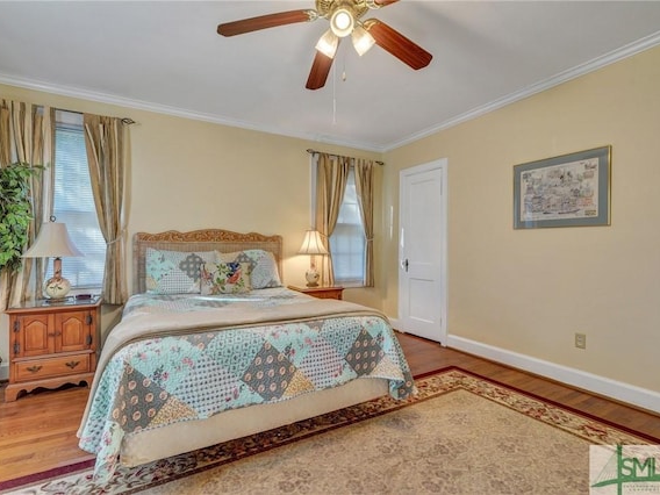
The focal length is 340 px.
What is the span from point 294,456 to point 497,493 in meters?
1.06

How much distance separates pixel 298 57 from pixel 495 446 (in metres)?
3.02

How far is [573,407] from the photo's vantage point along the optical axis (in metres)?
2.50

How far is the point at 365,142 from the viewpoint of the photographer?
4.84 m

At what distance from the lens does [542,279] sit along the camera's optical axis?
3.11 metres

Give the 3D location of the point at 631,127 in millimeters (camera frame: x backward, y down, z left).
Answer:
(-2528, -908, -2275)

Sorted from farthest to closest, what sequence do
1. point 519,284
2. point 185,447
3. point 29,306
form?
1. point 519,284
2. point 29,306
3. point 185,447

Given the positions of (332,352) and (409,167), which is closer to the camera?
(332,352)

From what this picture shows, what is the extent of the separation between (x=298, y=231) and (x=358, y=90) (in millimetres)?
1915

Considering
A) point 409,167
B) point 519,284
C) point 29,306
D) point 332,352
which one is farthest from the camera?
point 409,167

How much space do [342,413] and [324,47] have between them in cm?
240

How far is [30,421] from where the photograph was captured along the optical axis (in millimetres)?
2351

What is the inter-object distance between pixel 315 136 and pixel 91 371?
138 inches

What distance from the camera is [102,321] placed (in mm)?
3386

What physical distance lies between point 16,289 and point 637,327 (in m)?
5.00

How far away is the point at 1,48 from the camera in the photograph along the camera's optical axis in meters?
2.63

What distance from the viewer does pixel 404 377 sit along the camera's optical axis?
237 centimetres

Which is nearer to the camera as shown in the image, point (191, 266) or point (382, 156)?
point (191, 266)

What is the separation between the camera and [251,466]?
1.86 metres

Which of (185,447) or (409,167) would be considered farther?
(409,167)

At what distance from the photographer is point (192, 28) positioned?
2346 mm

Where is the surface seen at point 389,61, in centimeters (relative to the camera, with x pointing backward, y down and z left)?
(-270, -148, -48)

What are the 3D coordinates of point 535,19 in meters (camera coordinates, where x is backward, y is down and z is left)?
(-2.19, -1.49, -1.33)
